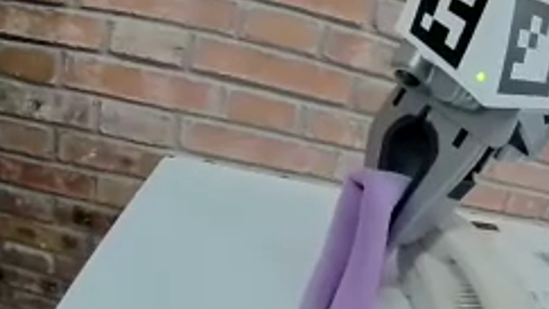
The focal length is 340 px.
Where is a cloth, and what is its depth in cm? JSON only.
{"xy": [351, 246], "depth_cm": 23.3}
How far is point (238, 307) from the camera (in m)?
0.242
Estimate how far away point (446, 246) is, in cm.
25.0
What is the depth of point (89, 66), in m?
0.447
